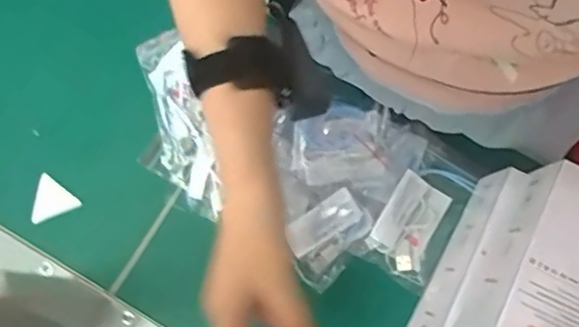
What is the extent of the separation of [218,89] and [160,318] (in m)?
0.245

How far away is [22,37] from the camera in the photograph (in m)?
0.932

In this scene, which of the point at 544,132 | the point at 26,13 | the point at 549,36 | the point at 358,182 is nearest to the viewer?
the point at 549,36

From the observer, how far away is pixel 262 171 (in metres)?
0.365

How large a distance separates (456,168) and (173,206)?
26.0 cm

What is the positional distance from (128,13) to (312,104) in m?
0.814

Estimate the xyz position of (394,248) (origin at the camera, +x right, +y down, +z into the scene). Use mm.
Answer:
(92, 74, 503)

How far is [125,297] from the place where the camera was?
19.83 inches

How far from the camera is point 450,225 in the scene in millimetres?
518

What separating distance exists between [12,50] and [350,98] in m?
0.630

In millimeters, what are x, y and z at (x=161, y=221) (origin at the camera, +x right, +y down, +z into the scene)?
(-114, 52, 521)

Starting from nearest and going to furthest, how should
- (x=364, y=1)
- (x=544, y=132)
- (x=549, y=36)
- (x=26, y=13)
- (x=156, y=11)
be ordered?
(x=549, y=36)
(x=364, y=1)
(x=544, y=132)
(x=26, y=13)
(x=156, y=11)

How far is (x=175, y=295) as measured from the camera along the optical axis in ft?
1.716

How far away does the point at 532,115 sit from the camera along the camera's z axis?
1.439 ft

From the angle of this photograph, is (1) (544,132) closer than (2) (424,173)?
Yes

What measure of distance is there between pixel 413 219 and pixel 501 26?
0.266m

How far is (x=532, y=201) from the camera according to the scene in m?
0.401

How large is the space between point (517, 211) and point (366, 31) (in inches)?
7.10

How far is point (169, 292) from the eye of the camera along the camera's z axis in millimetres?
521

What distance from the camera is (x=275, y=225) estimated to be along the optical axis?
359 millimetres

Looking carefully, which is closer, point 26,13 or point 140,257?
point 140,257

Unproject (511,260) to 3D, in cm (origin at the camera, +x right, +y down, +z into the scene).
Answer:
(15.1, 6.5, 38.8)

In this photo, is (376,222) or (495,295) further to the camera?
(376,222)
